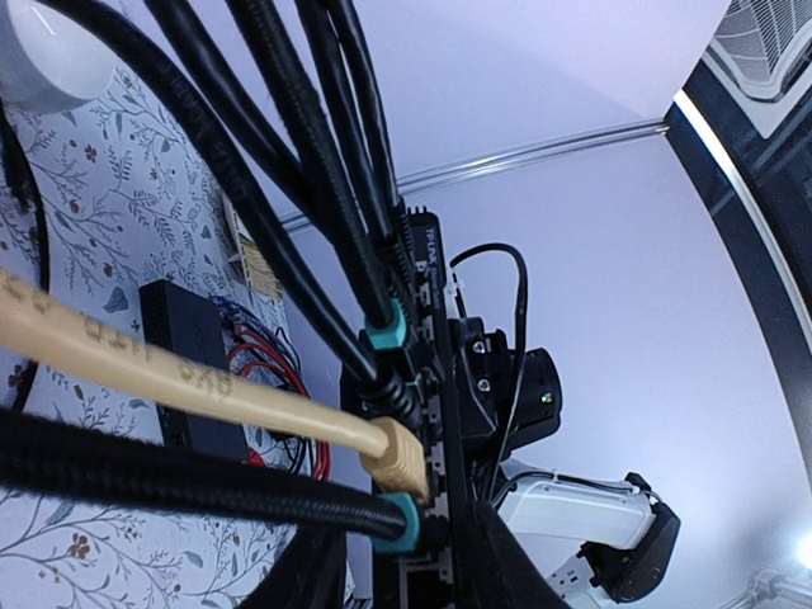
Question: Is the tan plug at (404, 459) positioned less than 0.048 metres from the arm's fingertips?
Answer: Yes.

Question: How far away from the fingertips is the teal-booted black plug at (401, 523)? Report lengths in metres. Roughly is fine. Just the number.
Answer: 0.03

